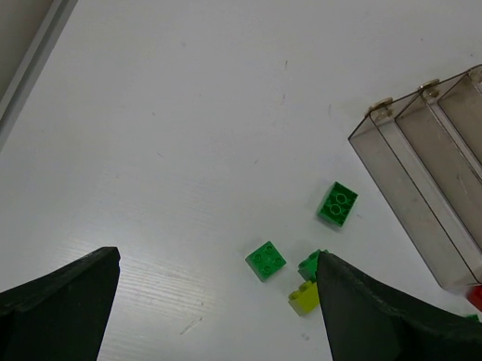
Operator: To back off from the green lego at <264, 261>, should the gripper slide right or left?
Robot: left
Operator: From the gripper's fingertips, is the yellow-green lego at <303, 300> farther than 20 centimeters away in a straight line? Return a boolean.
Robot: true
